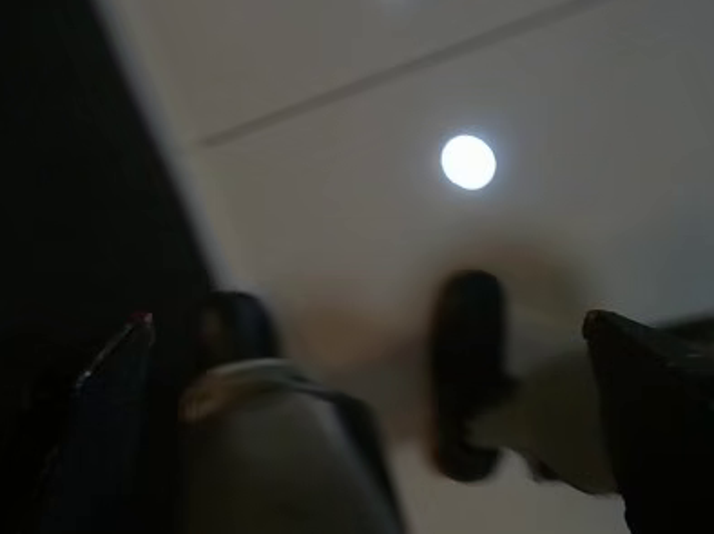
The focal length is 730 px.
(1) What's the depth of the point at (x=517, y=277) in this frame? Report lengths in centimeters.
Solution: about 66.8 cm
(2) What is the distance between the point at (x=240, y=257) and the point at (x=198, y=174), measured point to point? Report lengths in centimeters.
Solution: about 7.8 cm
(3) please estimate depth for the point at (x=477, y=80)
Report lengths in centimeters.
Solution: about 64.6 cm
